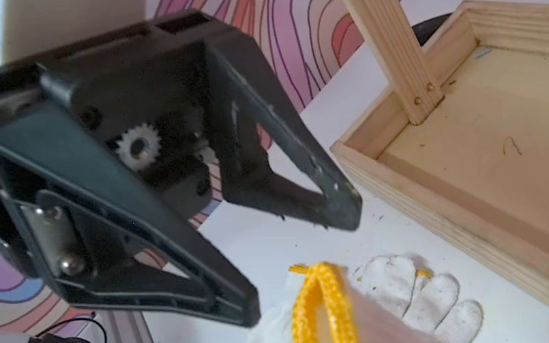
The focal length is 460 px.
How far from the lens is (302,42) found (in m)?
0.815

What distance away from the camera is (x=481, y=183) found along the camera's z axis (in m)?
0.422

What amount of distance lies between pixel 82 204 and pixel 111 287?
3.2 centimetres

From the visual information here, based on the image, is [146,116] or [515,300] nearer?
[146,116]

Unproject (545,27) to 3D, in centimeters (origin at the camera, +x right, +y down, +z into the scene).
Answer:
(27.9, -13.9, 45.4)

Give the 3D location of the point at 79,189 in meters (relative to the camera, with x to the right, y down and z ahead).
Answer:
(-0.056, 0.007, 0.154)

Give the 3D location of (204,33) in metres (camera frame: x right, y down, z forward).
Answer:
(-0.025, -0.049, 0.205)

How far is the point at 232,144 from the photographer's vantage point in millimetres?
214

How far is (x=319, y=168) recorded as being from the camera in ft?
0.589

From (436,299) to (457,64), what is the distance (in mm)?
302

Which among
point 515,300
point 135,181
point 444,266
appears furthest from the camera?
point 444,266

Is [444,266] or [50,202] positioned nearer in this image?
[50,202]

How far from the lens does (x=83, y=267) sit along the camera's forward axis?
17.9cm

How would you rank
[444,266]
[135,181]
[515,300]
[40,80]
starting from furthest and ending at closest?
[444,266] → [515,300] → [40,80] → [135,181]

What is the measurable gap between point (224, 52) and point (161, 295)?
0.301 ft

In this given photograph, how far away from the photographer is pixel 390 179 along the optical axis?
1.453 feet

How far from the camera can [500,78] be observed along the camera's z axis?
1.648 feet

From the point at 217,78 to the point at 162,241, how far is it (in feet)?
0.249

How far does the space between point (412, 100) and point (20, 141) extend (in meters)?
0.443

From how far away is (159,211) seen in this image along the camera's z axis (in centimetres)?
15.1

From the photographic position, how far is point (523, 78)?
47.9 centimetres

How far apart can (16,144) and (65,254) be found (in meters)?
0.039
